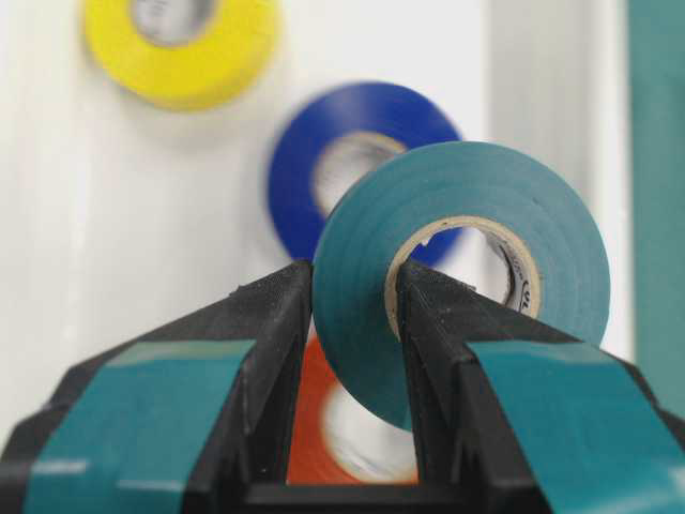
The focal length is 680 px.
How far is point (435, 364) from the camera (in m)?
0.100
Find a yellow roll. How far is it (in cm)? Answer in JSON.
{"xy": [191, 69], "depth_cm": 24.9}
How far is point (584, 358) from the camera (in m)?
0.087
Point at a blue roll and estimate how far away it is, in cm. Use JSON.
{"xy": [391, 111], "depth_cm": 23.7}
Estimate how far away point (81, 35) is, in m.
0.274
